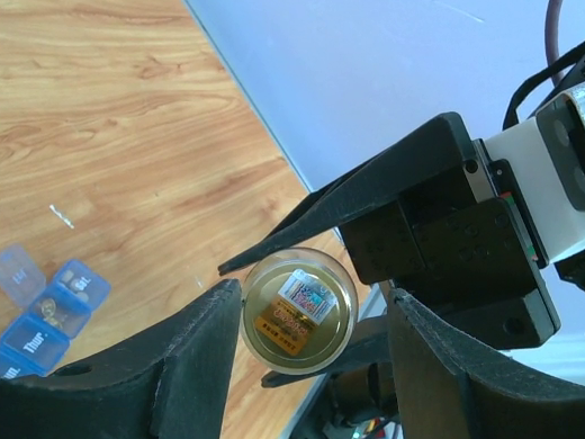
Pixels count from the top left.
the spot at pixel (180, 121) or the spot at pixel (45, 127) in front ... The spot at pixel (45, 127).
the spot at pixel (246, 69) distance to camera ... 78.4 cm.
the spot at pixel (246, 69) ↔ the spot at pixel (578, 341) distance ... 64.4 cm.
